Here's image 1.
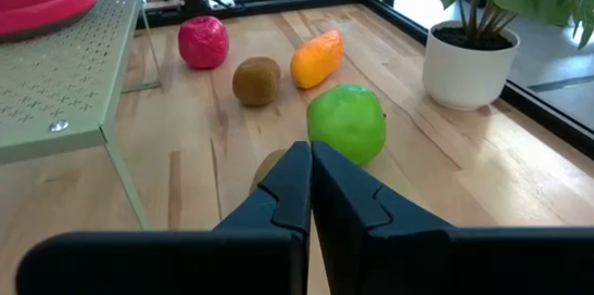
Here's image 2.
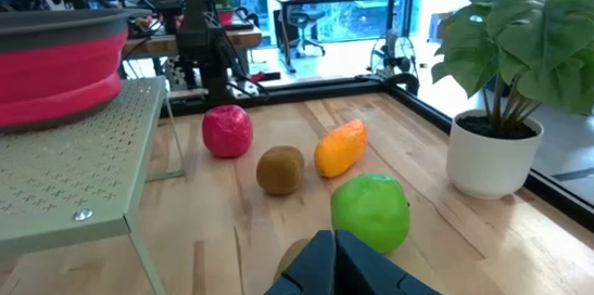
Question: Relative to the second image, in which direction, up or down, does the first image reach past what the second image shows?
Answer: down

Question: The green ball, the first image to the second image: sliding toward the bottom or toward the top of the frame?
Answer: toward the bottom

